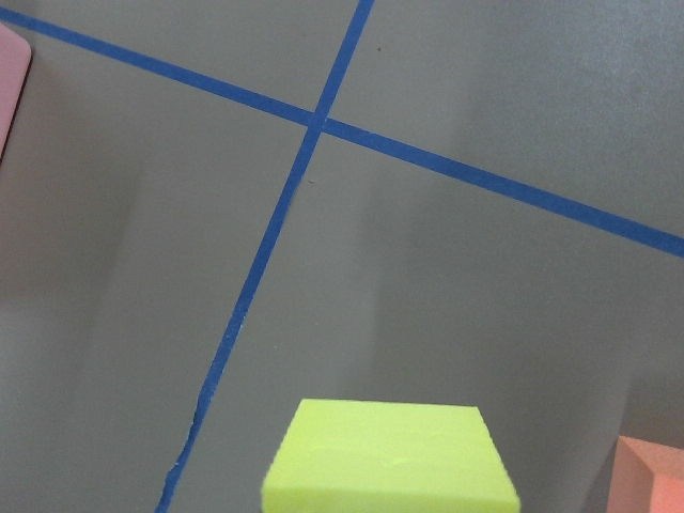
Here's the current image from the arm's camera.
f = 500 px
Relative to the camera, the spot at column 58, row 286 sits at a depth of 36.4 cm.
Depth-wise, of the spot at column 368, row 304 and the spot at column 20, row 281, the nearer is the spot at column 368, row 304.
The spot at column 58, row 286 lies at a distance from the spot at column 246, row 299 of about 15.0 cm.
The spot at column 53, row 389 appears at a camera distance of 35.9 cm.
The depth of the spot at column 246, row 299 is 32.7 cm.
